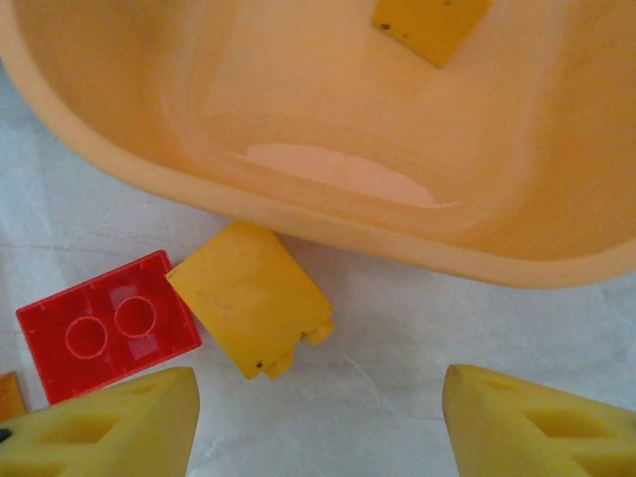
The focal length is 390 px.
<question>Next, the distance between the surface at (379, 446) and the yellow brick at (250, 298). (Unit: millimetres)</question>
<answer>roughly 76 mm</answer>
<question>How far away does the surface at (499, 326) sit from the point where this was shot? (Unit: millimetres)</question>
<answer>roughly 142 mm</answer>
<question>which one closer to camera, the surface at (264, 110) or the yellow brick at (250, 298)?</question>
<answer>the yellow brick at (250, 298)</answer>
